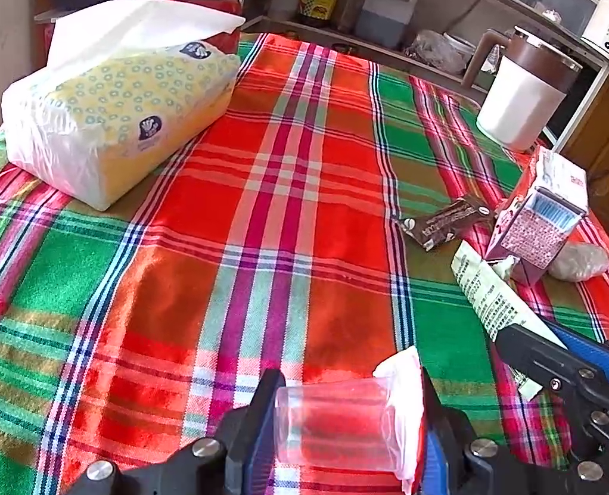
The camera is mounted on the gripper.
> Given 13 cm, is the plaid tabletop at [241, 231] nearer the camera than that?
No.
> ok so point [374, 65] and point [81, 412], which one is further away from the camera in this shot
Point [374, 65].
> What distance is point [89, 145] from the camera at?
14.5 cm.
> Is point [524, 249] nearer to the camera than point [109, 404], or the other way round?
Point [109, 404].
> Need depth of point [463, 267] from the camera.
18.3 cm.
